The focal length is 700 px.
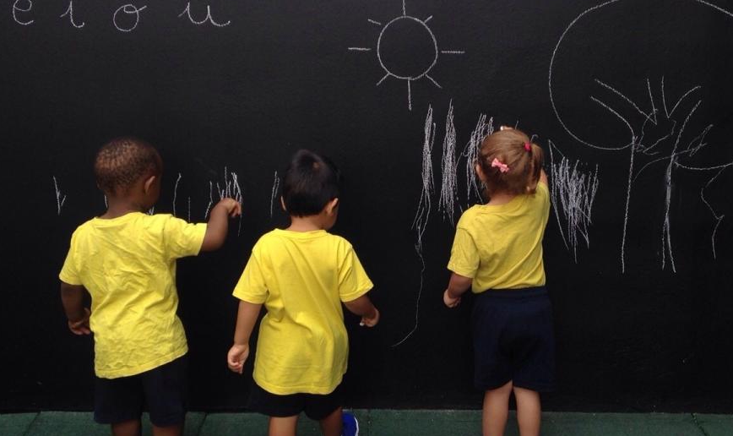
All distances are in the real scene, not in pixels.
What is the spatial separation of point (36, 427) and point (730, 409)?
10.7 ft

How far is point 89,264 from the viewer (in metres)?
2.71

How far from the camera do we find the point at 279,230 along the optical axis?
8.64 ft

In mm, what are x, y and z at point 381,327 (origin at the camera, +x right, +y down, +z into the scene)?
(72, 514, 3313)

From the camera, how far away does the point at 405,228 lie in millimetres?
3191

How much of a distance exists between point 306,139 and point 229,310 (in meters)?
0.88

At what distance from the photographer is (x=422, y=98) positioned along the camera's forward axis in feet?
10.0

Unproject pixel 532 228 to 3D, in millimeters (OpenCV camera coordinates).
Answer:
(657, 42, 2744)

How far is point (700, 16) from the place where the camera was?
9.56 ft

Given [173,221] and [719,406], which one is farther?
[719,406]

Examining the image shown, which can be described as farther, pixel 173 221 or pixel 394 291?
pixel 394 291

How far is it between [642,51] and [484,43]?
69 centimetres

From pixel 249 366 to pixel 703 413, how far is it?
7.16 ft

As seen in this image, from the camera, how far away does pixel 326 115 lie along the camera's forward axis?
3098 millimetres

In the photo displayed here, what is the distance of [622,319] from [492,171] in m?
1.14

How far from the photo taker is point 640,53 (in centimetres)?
297

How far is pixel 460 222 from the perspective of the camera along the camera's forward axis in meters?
2.78

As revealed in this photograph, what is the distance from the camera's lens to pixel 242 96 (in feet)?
10.2

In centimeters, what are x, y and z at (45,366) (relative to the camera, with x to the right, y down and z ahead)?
(-150, 70, 343)

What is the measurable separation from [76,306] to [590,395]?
7.60ft
